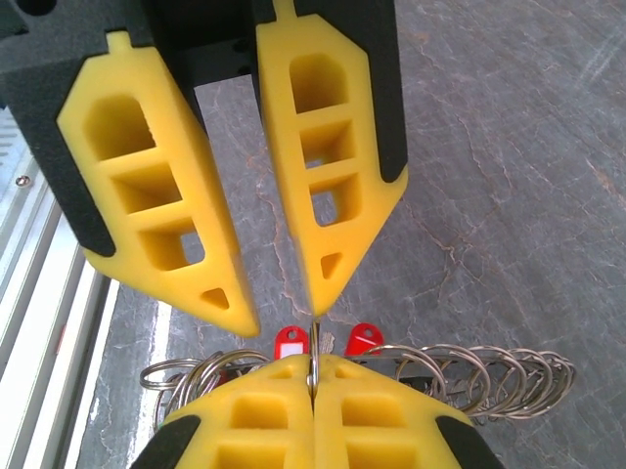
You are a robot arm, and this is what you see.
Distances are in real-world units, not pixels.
Operator: What is the Euclidean distance between pixel (482,250) and pixel (89,202)? Round it. Write numbers in words.
Robot: twenty-seven centimetres
Operator: What is the Euclidean distance between pixel (350,452) and pixel (300,307)? Round it. Write numbers in words.
Robot: twenty-one centimetres
Operator: What is the Euclidean distance between pixel (609,144) and pixel (25,146)? Round it. Write numbers in words.
Robot: fifty-two centimetres
Operator: Given pixel (292,59) and pixel (609,144), return the one closer to the camera.
Robot: pixel (292,59)
Operator: What's the depth to pixel (300,307)? Round it. Write numbers in words.
Robot: twenty-six centimetres
Operator: pixel (350,452) vs pixel (482,250), which is further away
Robot: pixel (482,250)
Operator: What distance separates pixel (25,146) from the camera? Round it. Write numbers in words.
Robot: thirty-three centimetres
Operator: Checking: how far is pixel (89,202) from my camera right now? Round it. Write numbers in words.
Robot: seven centimetres
